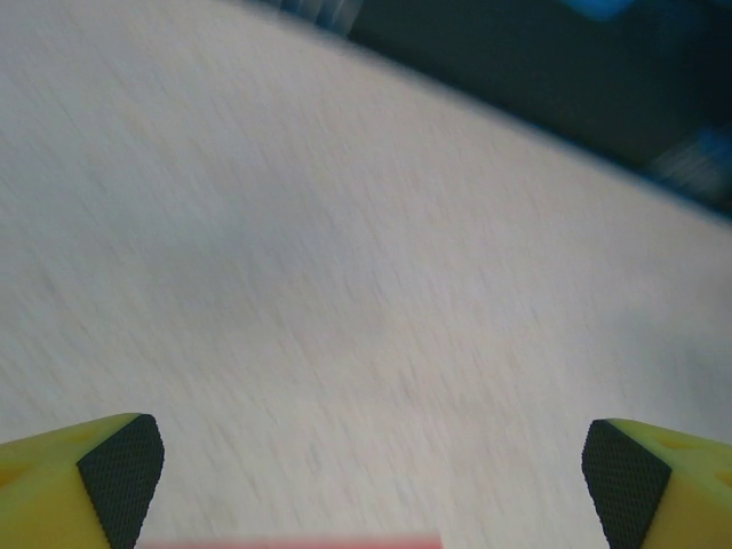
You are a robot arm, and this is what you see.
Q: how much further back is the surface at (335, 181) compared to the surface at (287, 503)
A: 12.2 cm
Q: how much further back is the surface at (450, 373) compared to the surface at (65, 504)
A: 28.7 cm
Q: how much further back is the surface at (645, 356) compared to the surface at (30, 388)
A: 23.7 cm
